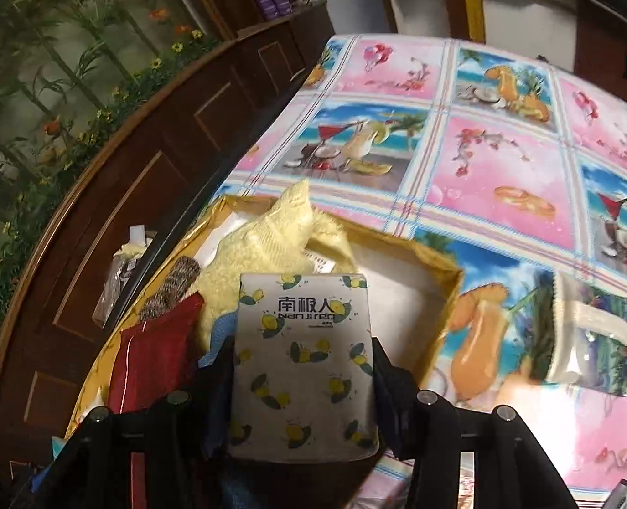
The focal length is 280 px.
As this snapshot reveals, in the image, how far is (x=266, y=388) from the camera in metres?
0.090

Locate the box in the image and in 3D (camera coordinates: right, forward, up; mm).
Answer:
[442, 271], at (60, 122, -7)

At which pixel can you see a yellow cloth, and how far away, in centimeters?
(272, 236), 13.6 centimeters

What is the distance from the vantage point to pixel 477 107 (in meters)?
0.227

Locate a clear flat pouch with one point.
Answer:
[586, 336]

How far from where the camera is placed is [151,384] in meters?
0.105

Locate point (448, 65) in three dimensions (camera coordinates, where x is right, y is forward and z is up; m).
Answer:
(0.167, 0.260, 0.234)

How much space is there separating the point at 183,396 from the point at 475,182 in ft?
0.742

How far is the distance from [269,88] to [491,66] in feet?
3.606

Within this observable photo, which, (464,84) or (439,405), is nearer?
(439,405)

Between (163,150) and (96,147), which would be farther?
(163,150)

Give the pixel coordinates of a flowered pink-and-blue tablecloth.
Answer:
[509, 158]

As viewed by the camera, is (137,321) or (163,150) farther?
(163,150)

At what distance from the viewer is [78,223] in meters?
0.609

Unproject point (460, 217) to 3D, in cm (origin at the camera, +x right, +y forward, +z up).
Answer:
(10.3, 17.7, 2.7)

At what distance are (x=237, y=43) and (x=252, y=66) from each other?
0.432 ft

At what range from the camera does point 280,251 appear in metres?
0.133

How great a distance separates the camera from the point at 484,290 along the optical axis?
0.485 ft

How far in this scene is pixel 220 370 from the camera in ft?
0.290

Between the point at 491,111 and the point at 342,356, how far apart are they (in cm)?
28.4

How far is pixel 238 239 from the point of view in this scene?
0.144 meters
